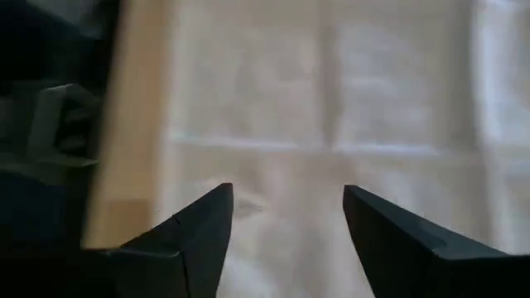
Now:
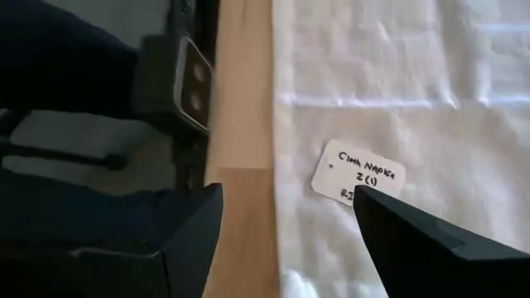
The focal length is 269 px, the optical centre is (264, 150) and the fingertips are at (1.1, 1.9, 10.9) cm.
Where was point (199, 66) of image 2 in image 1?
[76, 109]
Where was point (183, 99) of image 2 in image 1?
[57, 143]
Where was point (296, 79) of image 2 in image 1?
[185, 118]
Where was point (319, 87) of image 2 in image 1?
[205, 127]
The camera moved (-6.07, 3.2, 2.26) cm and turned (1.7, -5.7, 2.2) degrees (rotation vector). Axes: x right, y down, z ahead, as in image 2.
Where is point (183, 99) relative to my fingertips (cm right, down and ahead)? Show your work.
Match in image 1: (57, 143)
Lens distortion: small
With the camera's turn undone = (57, 143) rotated by (-1.7, 5.7, -2.2) degrees = (97, 158)
Disparity in x = 97 - 183 = -86 px
Pixels from centre = 97 - 264 = -167 px
Depth = (focal length * move right - pixels from centre * move ahead) / disparity = (269 * (-6.07) - (-167) * 2.26) / (-86) = (-1632.83 - (-377.42)) / (-86) = -1255.41 / (-86) = 14.6 cm
Right of the camera = (x - centre x) * depth / focal length = (183 - 264) * 14.6 / 269 = -4.4 cm
Down from the camera = (y - centre y) * depth / focal length = (99 - 150) * 14.6 / 269 = -2.8 cm
Offset = (right, down, depth) - fingertips = (-4.4, -2.8, 14.6) - (1.1, 1.9, 10.9) = (-5.5, -4.7, 3.7) cm
Between the fingers? no
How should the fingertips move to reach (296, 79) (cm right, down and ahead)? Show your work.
Match in image 1: (185, 118)
Lens distortion: small
With the camera's turn undone = (185, 118) rotated by (-1.7, 5.7, -2.2) degrees = (213, 129)
Disparity in x = 213 - 296 = -83 px
Pixels from centre = 213 - 264 = -51 px
Depth = (focal length * move right - pixels from centre * move ahead) / disparity = (269 * (-6.07) - (-51) * 2.26) / (-83) = (-1632.83 - (-115.26)) / (-83) = -1517.57 / (-83) = 18.3 cm
Right of the camera = (x - centre x) * depth / focal length = (296 - 264) * 18.3 / 269 = 2.2 cm
Down from the camera = (y - centre y) * depth / focal length = (79 - 150) * 18.3 / 269 = -4.8 cm
Offset = (right, down, depth) - fingertips = (2.2, -4.8, 18.3) - (1.1, 1.9, 10.9) = (1.1, -6.7, 7.4) cm
Between the fingers? no
